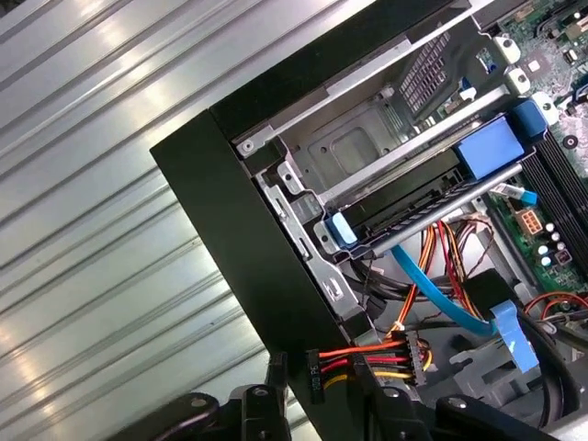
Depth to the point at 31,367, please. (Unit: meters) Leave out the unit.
0.375
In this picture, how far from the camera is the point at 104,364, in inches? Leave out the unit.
14.5
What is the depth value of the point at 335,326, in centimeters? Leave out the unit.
17.2
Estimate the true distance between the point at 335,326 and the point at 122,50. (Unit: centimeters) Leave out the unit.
34.8
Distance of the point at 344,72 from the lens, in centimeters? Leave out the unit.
17.0
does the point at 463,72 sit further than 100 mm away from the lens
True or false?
true
